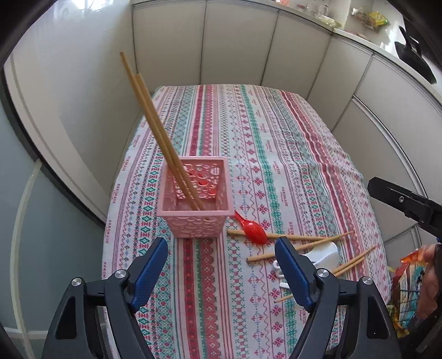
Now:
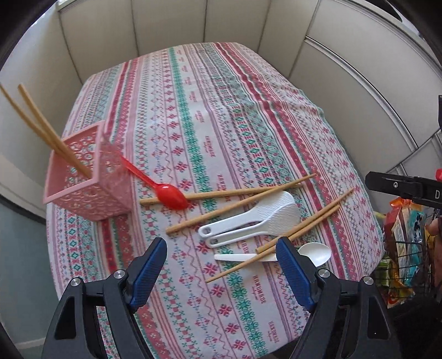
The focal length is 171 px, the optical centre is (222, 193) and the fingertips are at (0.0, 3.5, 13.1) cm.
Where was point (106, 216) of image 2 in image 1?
[192, 236]
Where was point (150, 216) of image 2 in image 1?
[234, 244]
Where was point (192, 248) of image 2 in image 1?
[265, 276]
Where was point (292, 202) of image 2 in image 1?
[336, 251]
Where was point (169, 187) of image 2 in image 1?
[254, 225]
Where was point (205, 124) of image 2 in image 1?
[281, 176]
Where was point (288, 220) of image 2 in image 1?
[330, 264]
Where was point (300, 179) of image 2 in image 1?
[342, 235]
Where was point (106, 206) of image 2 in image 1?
[204, 230]
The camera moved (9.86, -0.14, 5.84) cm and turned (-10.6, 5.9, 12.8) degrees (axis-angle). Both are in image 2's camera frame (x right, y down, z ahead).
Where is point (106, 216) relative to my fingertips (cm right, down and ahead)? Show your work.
In image 1: (192, 236)
Lens distortion: too large to triangulate
Depth ≈ 19.1 cm
Right of the camera ≈ -15.7 cm
Down from the camera ≈ 3.1 cm
From the fingertips = (right, down, depth) − fingertips = (-15.7, 3.1, 19.1) − (0.0, 3.5, 13.1) = (-15.7, -0.4, 6.0) cm
Between the fingers? no
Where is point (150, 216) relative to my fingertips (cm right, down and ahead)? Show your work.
In image 1: (234, 244)
Lens distortion: too large to triangulate
Depth ≈ 20.9 cm
Right of the camera ≈ -9.5 cm
Down from the camera ≈ 2.9 cm
From the fingertips = (right, down, depth) − fingertips = (-9.5, 2.9, 20.9) − (0.0, 3.5, 13.1) = (-9.5, -0.6, 7.8) cm
Between the fingers? no
